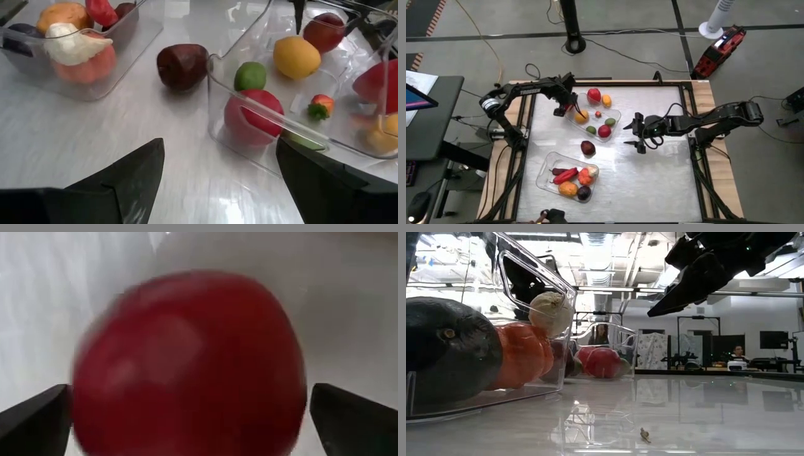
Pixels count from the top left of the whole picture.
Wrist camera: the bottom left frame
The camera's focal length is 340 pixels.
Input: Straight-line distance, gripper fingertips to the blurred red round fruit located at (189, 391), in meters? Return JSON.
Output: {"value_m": 0.026}
